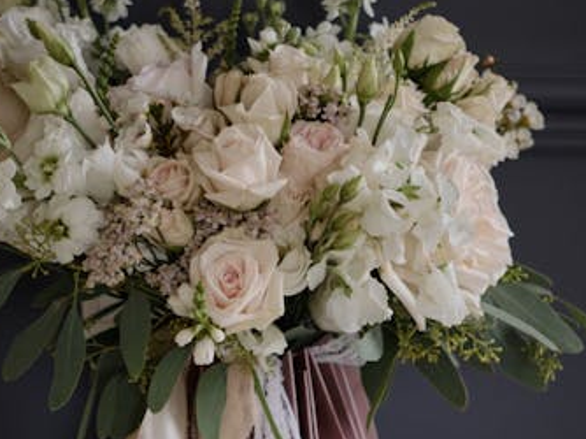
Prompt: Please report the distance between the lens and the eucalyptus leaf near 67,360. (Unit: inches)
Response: Seen from the camera, the eucalyptus leaf near 67,360 lies at a depth of 41 inches.

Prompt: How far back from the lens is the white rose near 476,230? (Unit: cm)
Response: The estimated depth of the white rose near 476,230 from the camera is 104 centimetres.

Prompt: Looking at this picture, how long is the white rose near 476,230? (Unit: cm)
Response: The physical length of the white rose near 476,230 comes to roughly 9 centimetres.

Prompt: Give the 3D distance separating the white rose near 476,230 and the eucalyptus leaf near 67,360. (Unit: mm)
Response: The segment joining the white rose near 476,230 and the eucalyptus leaf near 67,360 has a length of 258 millimetres.

